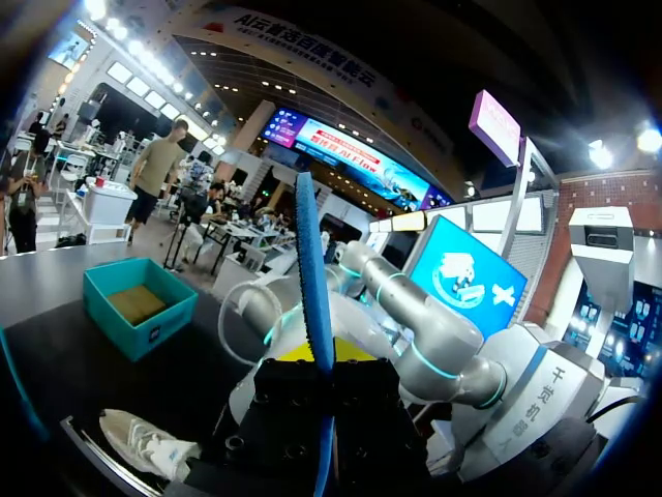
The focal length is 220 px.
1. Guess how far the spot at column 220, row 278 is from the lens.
Around 99.6 inches.
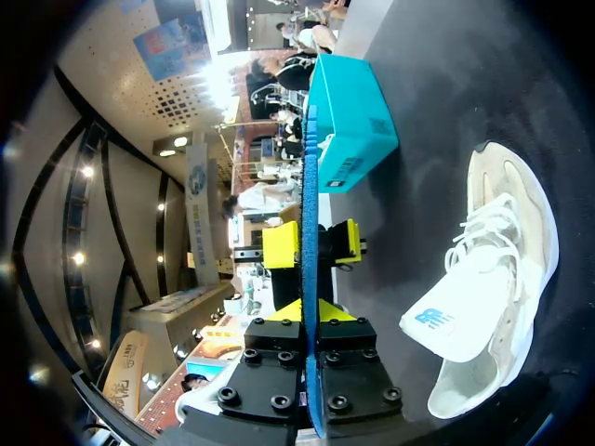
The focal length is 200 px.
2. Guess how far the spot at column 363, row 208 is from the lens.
Around 22.0 inches.
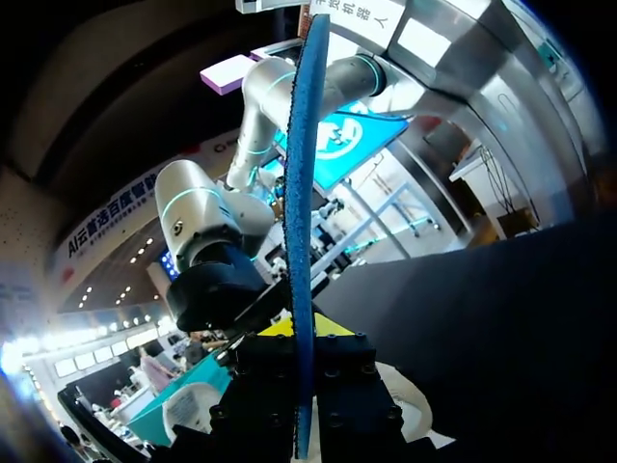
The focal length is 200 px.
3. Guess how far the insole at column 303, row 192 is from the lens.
Around 2.4 inches.
